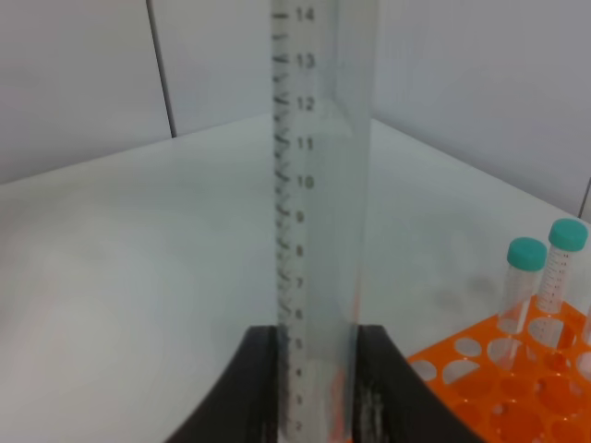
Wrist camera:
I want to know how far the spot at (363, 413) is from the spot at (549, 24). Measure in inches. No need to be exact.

Straight line: 21 in.

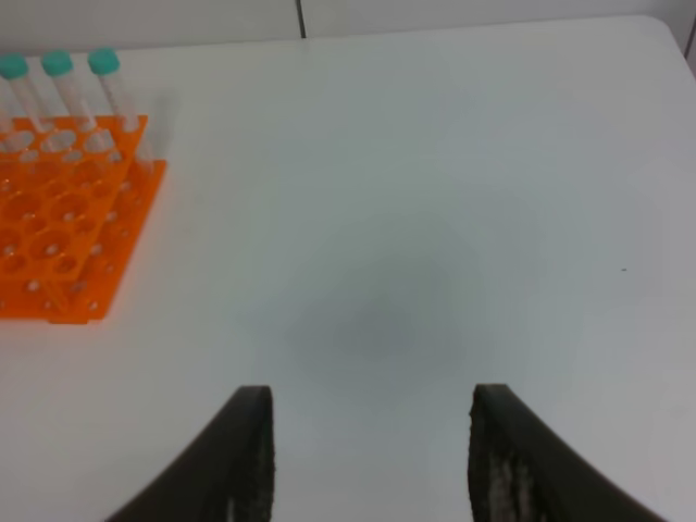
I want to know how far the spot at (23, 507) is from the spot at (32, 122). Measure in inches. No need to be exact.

Straight line: 11 in.

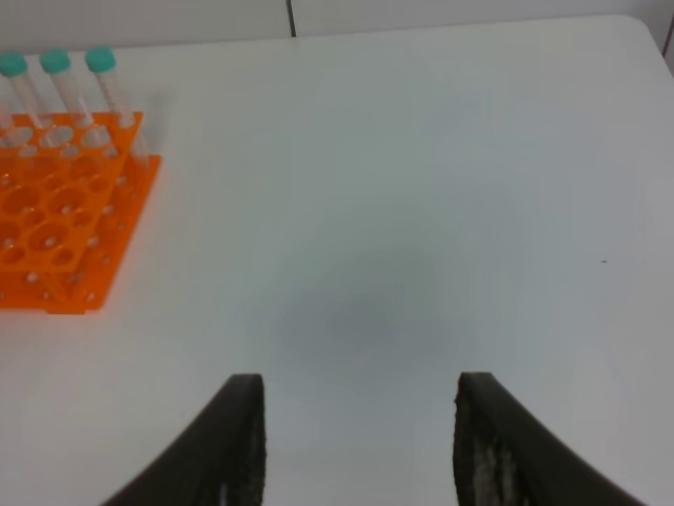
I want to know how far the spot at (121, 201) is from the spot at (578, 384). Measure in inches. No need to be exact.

Straight line: 14 in.

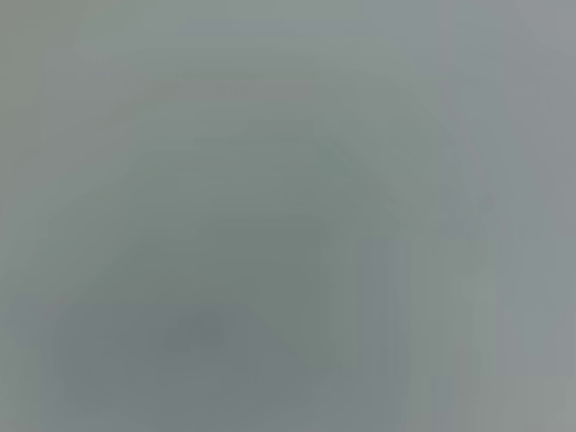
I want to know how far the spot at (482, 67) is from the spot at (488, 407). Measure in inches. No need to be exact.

Straight line: 6 in.

